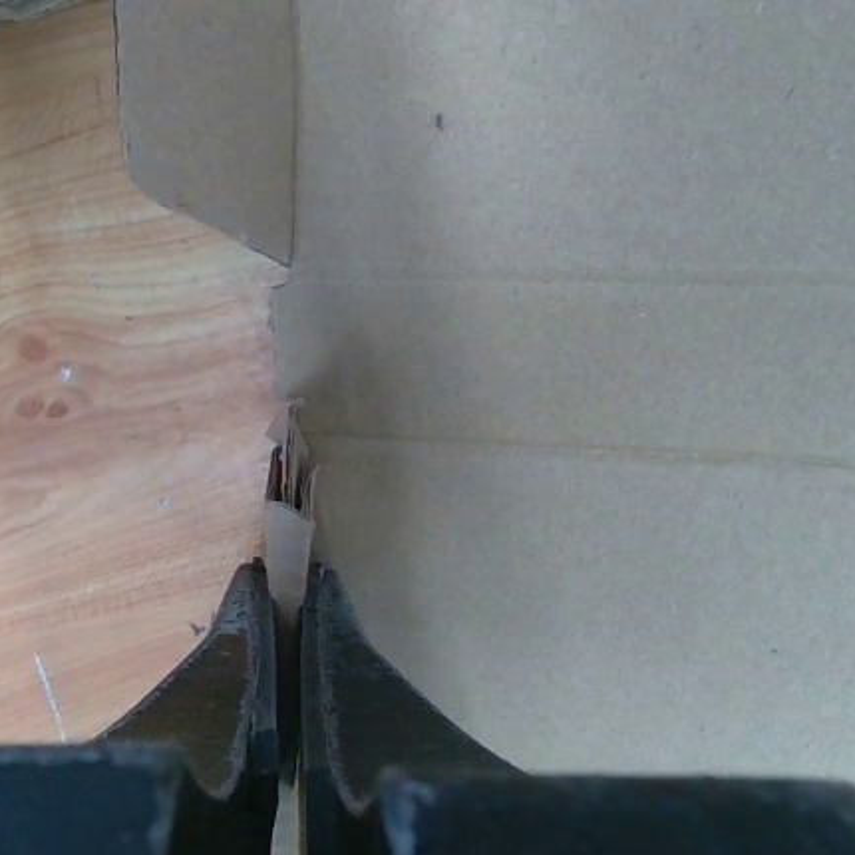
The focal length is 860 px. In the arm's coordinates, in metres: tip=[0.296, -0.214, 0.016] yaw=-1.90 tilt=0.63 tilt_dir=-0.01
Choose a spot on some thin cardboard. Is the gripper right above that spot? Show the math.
Thin cardboard: pixel (702, 297)
Where the gripper would land: (297, 576)
Error right in the image ≈ 0.060 m
Error up in the image ≈ 0.051 m
Image right, in the arm's axes = (cos(yaw), sin(yaw)) = (cos(-1.90), sin(-1.90)) = (-0.323, -0.946)
Image up, in the arm's axes = (-sin(yaw), cos(yaw)) = (0.946, -0.323)
Move = error right × image right + error up × image up = 0.060 × (-0.323, -0.946) + 0.051 × (0.946, -0.323) = (0.029, -0.073) m
New position = tip + move = (0.296, -0.214) + (0.029, -0.073) = (0.325, -0.287) m
Distance to move = √(0.029² + (-0.073)²) = 0.079 m
Lined up (within 0.02 m)? 0.079 ≥ 0.02, so no
